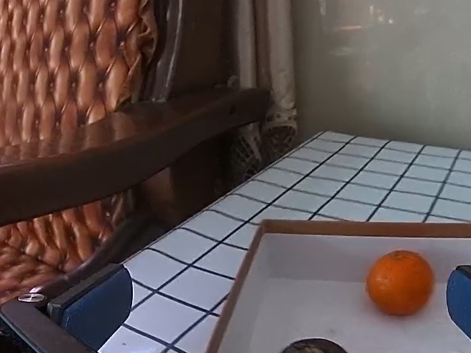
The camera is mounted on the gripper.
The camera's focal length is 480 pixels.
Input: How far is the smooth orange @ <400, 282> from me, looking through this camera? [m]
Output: 0.279 m
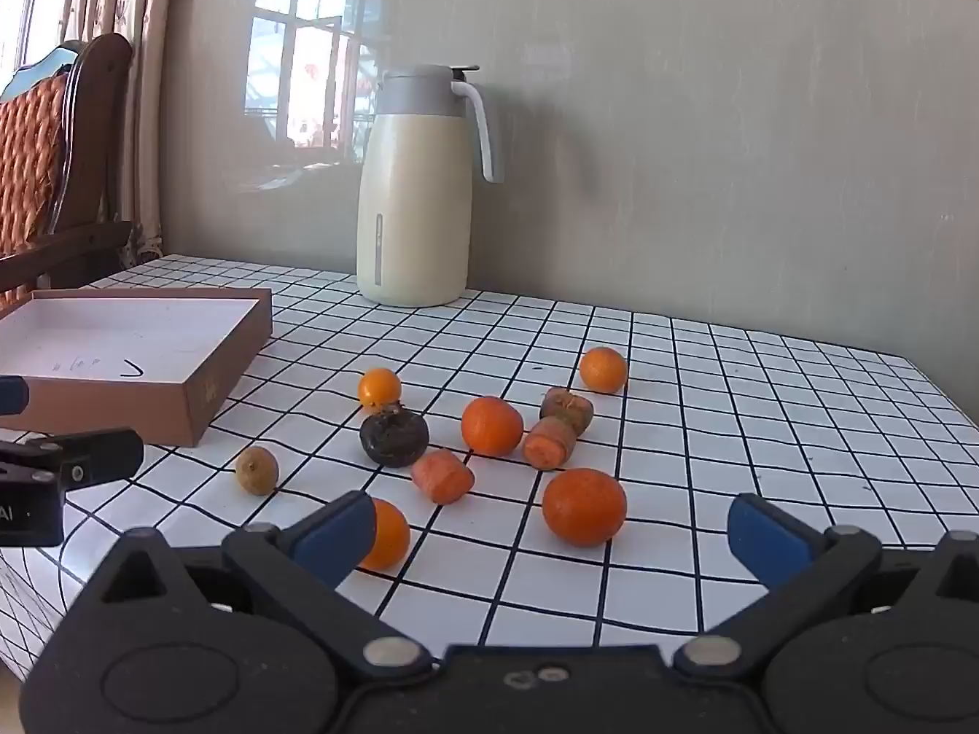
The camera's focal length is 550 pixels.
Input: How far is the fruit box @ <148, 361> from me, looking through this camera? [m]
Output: 0.400 m
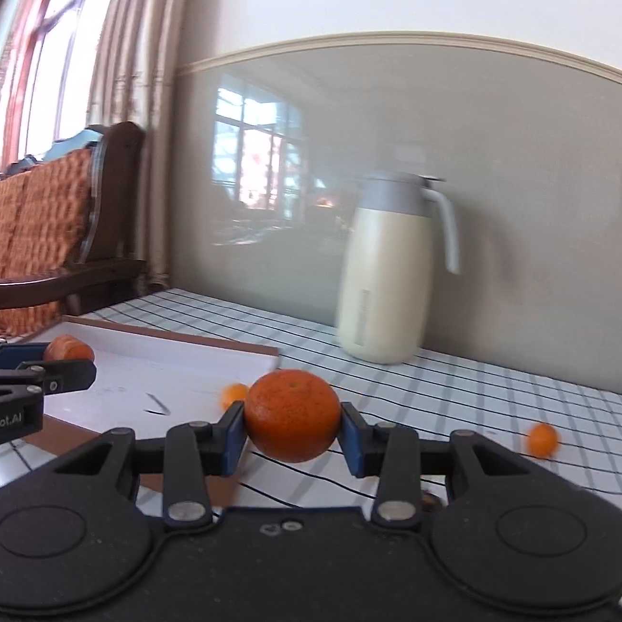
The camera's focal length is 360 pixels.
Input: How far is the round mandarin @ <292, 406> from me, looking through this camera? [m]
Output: 0.124 m
